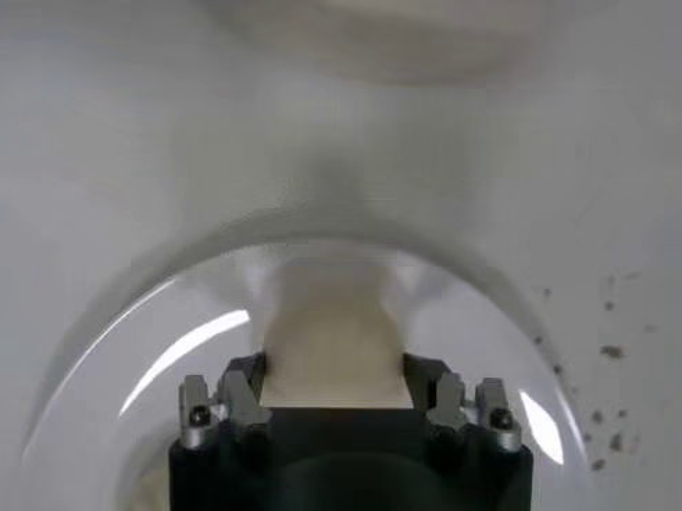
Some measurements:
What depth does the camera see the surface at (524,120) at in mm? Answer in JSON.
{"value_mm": 328}
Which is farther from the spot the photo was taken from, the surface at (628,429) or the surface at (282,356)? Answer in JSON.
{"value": "surface at (628,429)"}
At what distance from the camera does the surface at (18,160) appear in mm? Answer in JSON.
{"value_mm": 268}
